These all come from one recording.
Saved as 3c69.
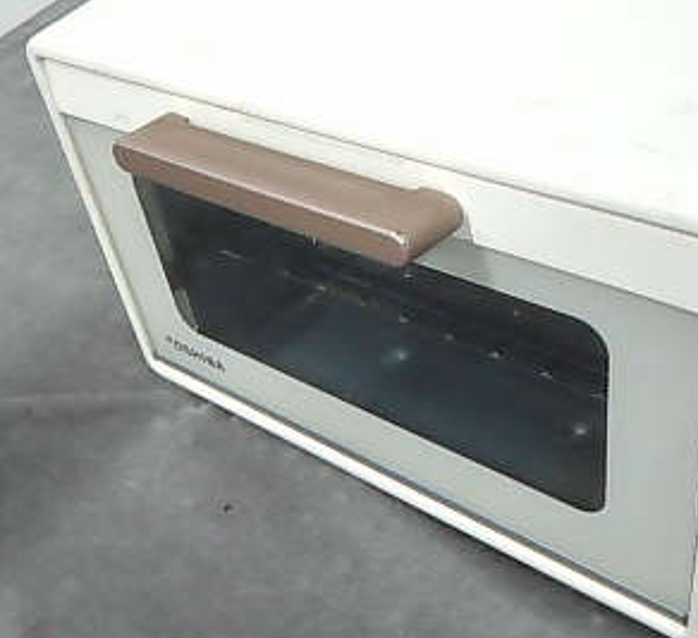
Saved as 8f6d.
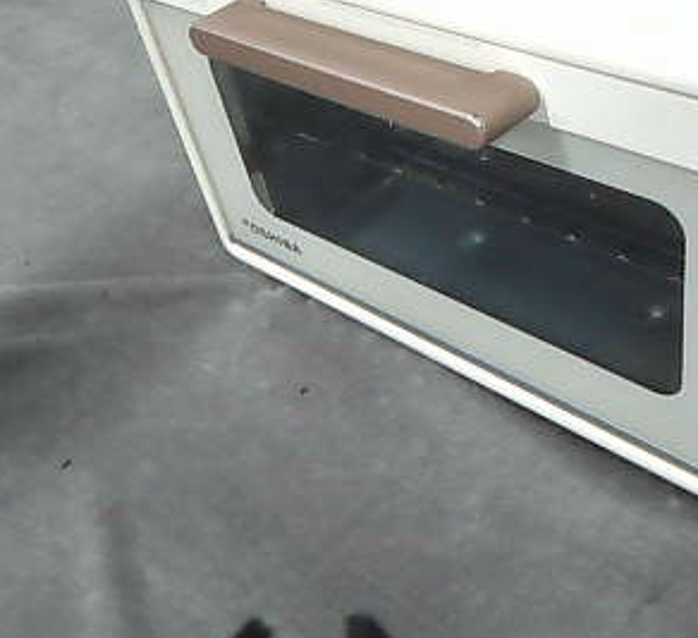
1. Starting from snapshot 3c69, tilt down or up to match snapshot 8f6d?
down
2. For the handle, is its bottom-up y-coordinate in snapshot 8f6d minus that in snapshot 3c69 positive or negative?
positive
